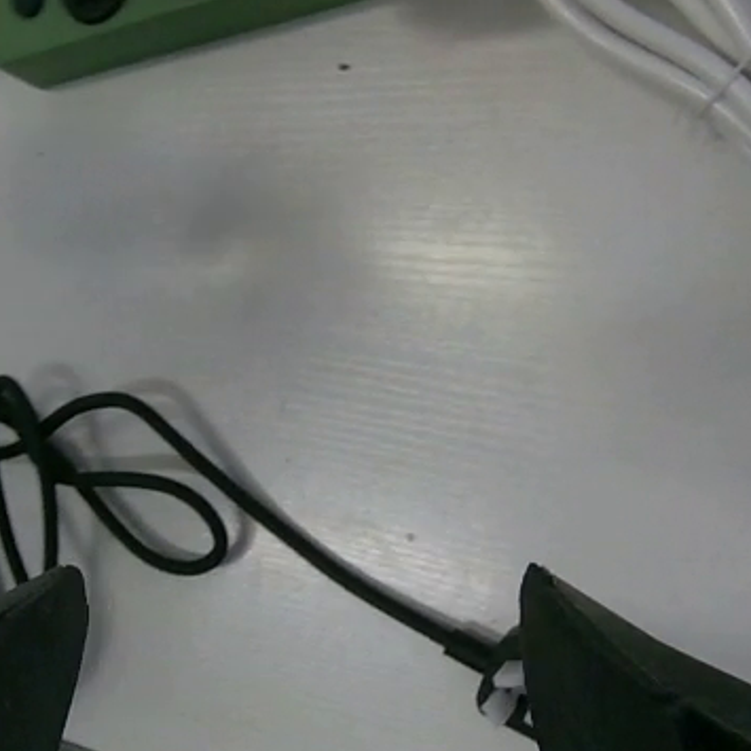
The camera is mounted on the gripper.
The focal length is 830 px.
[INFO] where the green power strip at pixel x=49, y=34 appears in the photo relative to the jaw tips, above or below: above
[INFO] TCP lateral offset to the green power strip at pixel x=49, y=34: left by 11.2 centimeters
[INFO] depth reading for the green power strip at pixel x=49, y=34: 33.8 centimeters
